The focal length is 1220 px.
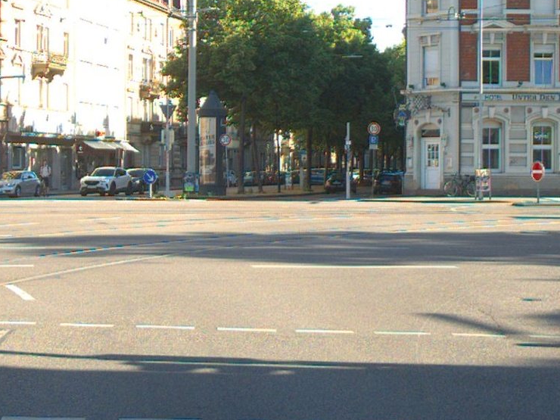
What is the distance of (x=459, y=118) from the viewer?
2298 inches

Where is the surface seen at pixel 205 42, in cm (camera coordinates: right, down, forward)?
(-413, -887, 6745)

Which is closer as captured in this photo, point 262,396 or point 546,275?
point 262,396

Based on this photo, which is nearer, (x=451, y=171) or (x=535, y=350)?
(x=535, y=350)

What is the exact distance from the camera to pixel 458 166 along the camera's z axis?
58462 millimetres

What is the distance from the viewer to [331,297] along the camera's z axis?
13401 millimetres

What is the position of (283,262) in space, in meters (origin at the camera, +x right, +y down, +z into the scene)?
(0.04, 0.70, 17.45)

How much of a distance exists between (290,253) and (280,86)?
165ft

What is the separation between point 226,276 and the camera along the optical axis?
15314 mm

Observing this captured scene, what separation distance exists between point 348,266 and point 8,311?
6578mm

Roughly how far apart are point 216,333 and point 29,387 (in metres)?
2.74

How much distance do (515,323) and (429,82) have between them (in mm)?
49161

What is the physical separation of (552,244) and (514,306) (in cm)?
894

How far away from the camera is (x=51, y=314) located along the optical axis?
11.3 m

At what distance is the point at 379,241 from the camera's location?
21.9 m

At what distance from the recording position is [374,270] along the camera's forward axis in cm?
1639

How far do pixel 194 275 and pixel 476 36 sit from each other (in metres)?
45.0

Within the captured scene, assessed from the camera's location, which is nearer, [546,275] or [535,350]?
[535,350]

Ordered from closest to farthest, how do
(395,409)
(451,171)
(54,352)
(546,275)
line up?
(395,409), (54,352), (546,275), (451,171)

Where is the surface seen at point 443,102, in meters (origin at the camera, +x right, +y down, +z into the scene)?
(7.77, -4.91, 58.75)

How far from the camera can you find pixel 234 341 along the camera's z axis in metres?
10.0

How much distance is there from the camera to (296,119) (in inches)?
3144

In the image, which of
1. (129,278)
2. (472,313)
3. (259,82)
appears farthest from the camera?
(259,82)
